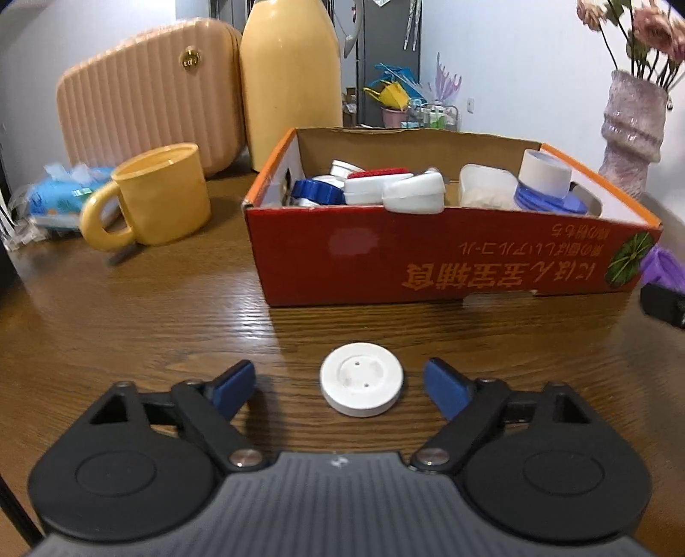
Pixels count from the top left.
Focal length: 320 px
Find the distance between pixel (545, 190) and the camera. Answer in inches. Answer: 8.1 in
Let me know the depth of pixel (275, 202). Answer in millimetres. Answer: 220 mm
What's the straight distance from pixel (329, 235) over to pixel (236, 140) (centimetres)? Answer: 31.5 cm
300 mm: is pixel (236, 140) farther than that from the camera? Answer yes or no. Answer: yes
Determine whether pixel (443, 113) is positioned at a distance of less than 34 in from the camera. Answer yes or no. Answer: no
